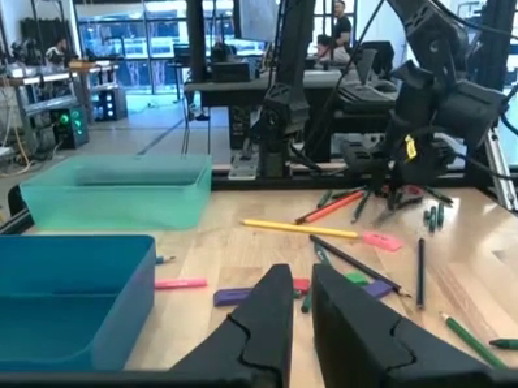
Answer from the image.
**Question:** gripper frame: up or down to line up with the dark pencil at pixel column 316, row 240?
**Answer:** down

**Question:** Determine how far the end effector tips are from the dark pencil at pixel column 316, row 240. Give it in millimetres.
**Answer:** approx. 448mm

